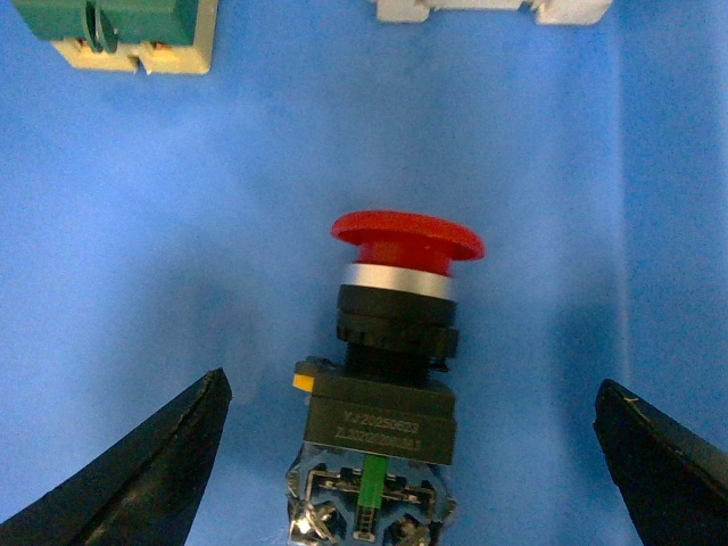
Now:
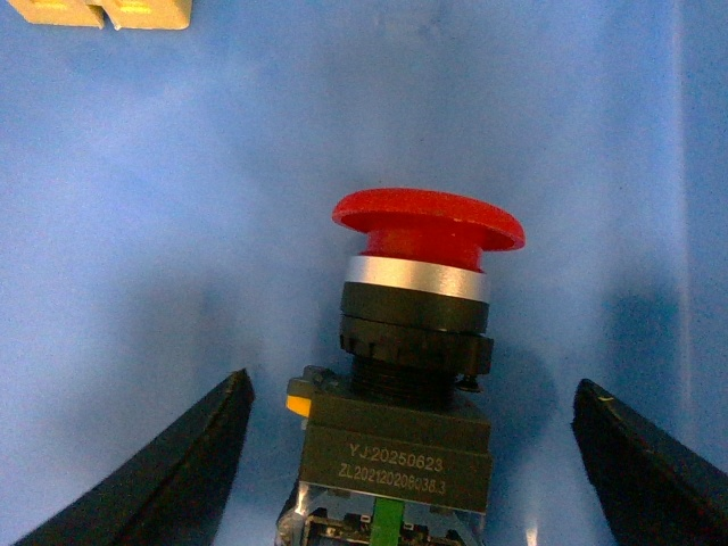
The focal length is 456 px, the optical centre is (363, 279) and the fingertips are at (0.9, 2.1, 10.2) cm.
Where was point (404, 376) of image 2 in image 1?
[388, 359]
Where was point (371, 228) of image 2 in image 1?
[362, 241]
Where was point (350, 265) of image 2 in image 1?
[346, 271]
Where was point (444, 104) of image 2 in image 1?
[426, 136]
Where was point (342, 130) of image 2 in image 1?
[339, 158]
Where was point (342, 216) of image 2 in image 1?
[338, 232]
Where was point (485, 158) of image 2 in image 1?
[459, 183]
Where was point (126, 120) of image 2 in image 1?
[148, 147]
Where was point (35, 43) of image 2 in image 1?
[76, 85]
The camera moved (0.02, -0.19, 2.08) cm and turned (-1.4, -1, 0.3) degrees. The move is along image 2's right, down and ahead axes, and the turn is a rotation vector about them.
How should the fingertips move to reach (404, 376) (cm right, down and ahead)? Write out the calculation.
Same point in image 1: (388, 359)
Lens distortion: small
With the camera's turn undone = (388, 359) rotated by (1.4, 1, -0.3) degrees = (396, 347)
Parallax in y = 347 - 376 = -29 px
Pixels from centre = 347 - 279 = 68 px
Depth = (focal length * move down - pixels from centre * move ahead) / parallax = (456 * (-0.19) - 68 * 2.08) / (-29) = (-86.64 - 141.44) / (-29) = -228.08 / (-29) = 7.9 cm
Right of the camera = (x - centre x) * depth / focal length = (404 - 363) * 7.9 / 456 = 0.7 cm
Down from the camera = (y - centre y) * depth / focal length = (376 - 279) * 7.9 / 456 = 1.7 cm
From the fingertips = (right, down, depth) - fingertips = (0.7, 1.7, 7.9) - (0.9, 2.1, 10.2) = (-0.2, -0.4, -2.3) cm
Is that point where the fingertips would close? maybe
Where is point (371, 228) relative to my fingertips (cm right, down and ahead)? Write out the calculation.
Same point in image 1: (362, 241)
Lens distortion: small
With the camera's turn undone = (362, 241) rotated by (1.4, 1, -0.3) degrees = (370, 230)
Parallax in y = 230 - 228 = 2 px, too small to triangulate
Depth ~ 8.5 cm
Right of the camera = (x - centre x) * depth / focal length = (371 - 363) * 8.5 / 456 = 0.1 cm
Down from the camera = (y - centre y) * depth / focal length = (228 - 279) * 8.5 / 456 = -1.0 cm
From the fingertips = (right, down, depth) - fingertips = (0.1, -1.0, 8.5) - (0.9, 2.1, 10.2) = (-0.8, -3.1, -1.7) cm
Is that point where the fingertips would close? no
